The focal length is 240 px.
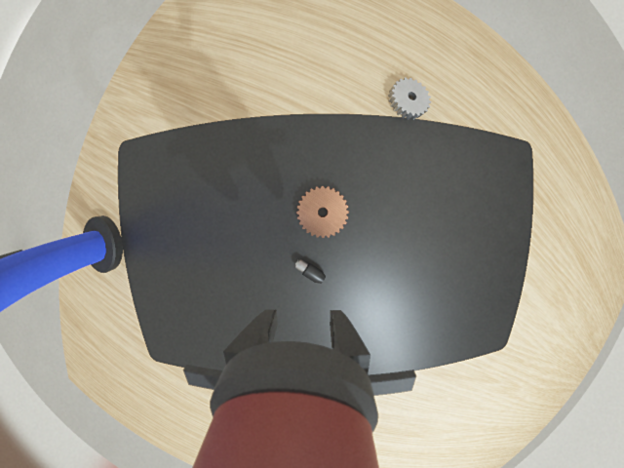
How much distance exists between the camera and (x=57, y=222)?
947 mm

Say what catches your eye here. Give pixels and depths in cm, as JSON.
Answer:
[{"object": "gear", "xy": [327, 221], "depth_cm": 27.0}, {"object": "plug", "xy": [310, 271], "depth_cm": 27.8}]

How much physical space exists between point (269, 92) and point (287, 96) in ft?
0.075

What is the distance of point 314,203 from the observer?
26.7 cm

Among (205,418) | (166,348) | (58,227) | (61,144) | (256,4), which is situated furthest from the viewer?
(58,227)

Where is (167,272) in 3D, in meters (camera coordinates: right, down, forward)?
(-0.203, 0.054, 0.298)

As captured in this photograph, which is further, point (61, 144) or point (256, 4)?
point (61, 144)

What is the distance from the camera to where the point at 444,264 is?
29.3 cm

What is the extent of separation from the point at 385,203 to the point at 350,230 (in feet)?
0.176

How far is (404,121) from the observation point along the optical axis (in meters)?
0.264

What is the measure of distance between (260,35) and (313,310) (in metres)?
0.375

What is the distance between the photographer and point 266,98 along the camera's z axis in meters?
0.262

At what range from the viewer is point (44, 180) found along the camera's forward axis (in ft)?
2.961

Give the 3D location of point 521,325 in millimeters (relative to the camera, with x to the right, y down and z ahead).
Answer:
(387, 169, 312)

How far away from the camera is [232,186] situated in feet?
0.917

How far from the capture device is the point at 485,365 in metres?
0.324

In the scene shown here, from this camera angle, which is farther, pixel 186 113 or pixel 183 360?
pixel 183 360

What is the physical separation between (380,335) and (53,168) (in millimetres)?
1945
